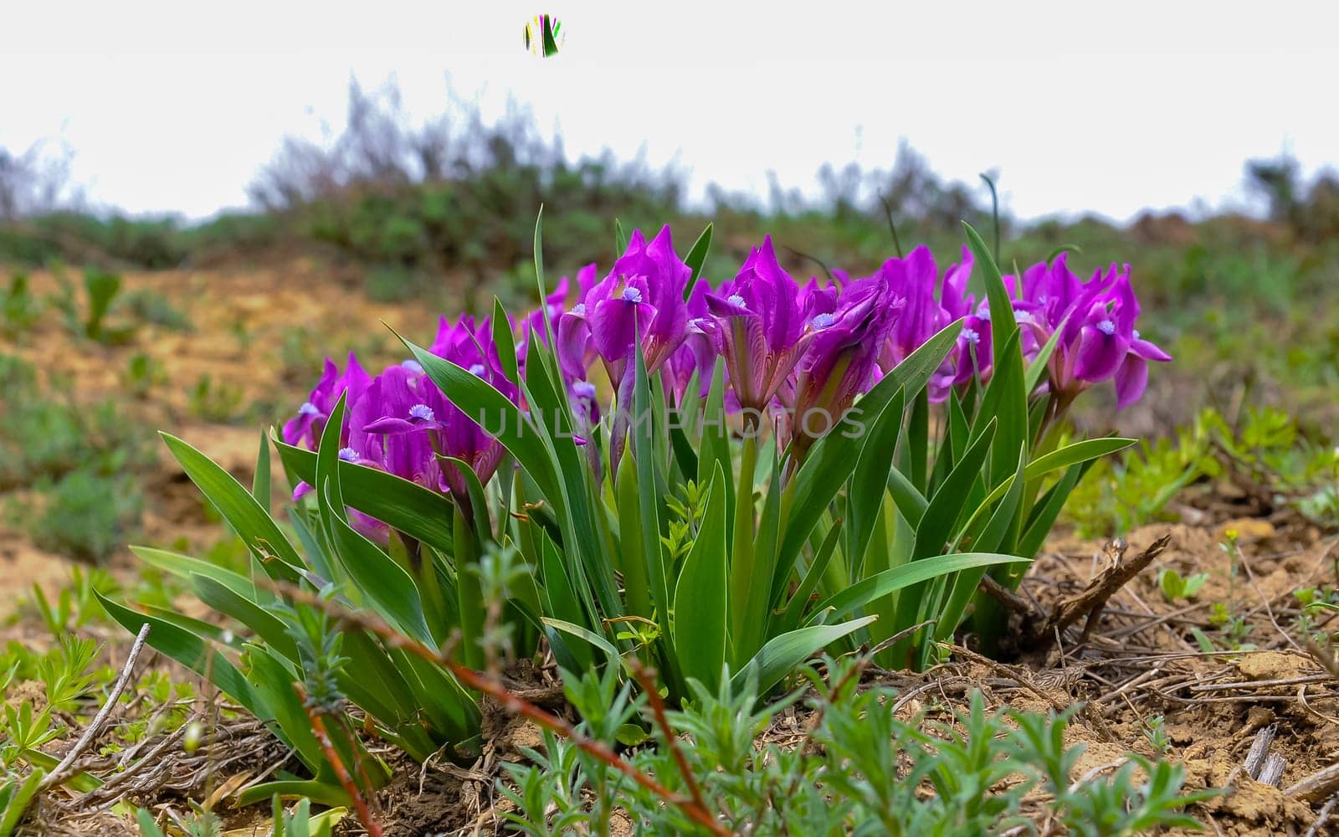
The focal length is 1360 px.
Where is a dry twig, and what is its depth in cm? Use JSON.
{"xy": [98, 718], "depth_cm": 37.3}
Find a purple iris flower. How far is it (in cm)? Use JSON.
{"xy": [434, 415], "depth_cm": 38.0}
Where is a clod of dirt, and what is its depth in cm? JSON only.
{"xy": [1274, 666], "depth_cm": 40.9}
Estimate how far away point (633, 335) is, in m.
0.378
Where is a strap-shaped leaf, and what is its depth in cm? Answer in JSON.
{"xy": [703, 598], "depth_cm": 36.2}
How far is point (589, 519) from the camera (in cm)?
38.8
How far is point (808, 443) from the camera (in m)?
0.382
